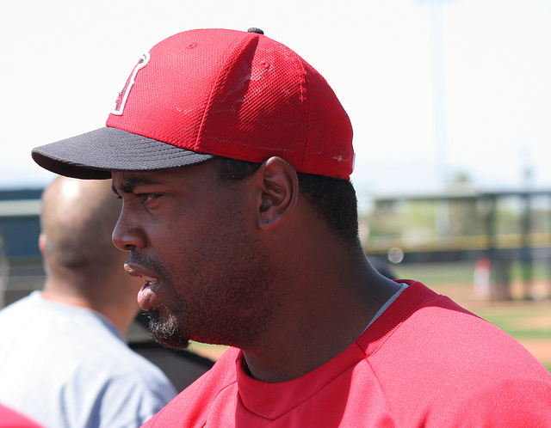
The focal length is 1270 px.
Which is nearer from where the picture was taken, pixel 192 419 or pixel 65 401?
pixel 192 419

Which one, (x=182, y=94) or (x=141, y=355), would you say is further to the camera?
(x=141, y=355)

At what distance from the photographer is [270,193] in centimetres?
320

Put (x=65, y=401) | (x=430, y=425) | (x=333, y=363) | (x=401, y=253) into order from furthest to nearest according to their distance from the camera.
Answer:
(x=401, y=253)
(x=65, y=401)
(x=333, y=363)
(x=430, y=425)

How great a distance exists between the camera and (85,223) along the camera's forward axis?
587 cm

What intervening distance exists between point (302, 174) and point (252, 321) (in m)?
0.40

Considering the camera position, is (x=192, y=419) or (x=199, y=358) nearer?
(x=192, y=419)

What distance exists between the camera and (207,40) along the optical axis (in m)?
3.29

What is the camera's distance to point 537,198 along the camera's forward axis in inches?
1672

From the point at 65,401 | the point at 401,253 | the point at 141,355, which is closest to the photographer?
the point at 65,401

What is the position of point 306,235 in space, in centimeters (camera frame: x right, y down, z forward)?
(8, 5, 330)

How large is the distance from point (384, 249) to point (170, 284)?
137 ft

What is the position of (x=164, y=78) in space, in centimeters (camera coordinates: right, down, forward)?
(-28, -34, 317)

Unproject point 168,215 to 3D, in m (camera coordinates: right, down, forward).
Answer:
(-0.27, 0.00, 3.21)

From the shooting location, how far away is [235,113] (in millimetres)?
3080

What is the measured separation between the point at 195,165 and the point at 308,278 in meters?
0.46

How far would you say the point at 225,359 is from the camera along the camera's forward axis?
12.6ft

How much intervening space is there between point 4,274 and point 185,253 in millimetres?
18052

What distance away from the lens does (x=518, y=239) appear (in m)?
46.1

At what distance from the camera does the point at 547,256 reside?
137 feet

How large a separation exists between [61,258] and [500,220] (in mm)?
40659

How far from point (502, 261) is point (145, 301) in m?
36.8

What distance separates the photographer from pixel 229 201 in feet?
10.5
